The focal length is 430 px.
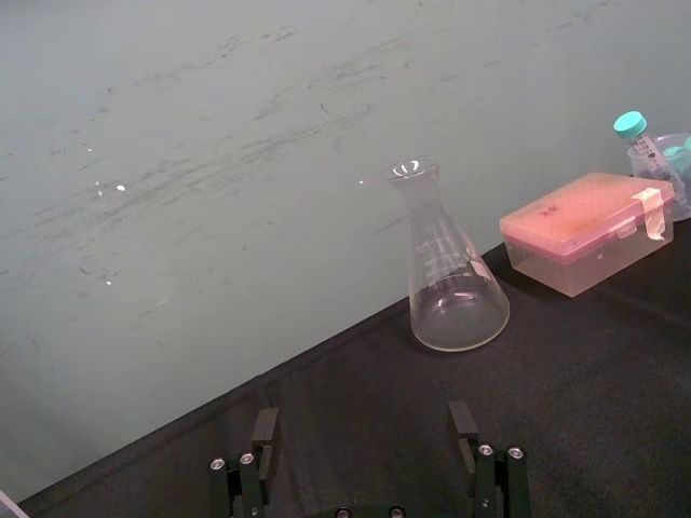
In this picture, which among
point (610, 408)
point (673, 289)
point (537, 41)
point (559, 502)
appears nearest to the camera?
point (559, 502)

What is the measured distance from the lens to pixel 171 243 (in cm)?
56.9

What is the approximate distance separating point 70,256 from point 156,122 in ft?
0.66

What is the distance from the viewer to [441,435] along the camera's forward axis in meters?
0.27

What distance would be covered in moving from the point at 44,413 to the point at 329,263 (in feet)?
1.47

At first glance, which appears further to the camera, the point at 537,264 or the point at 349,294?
the point at 349,294

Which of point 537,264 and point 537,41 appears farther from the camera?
point 537,41

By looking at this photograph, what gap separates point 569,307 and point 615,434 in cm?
12.2

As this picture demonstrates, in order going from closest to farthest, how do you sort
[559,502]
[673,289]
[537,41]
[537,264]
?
[559,502], [673,289], [537,264], [537,41]

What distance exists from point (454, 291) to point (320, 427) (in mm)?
146

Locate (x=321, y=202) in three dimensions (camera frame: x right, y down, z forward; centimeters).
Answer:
(-4.0, -8.1, 61.0)

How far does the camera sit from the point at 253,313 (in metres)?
0.63

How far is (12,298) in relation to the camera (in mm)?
533

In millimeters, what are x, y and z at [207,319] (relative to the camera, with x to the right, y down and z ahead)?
(-203, 87, 614)

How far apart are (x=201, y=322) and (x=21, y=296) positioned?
221mm

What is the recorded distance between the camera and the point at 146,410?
63.0cm

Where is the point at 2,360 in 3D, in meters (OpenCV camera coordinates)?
(-0.451, 0.133, 0.552)

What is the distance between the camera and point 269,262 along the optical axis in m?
0.61

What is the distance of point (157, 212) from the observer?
1.813ft

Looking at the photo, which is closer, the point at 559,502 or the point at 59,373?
the point at 559,502

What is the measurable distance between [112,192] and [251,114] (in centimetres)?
19.9

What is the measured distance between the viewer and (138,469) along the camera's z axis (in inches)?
14.37

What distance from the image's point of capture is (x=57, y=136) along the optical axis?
0.50 meters
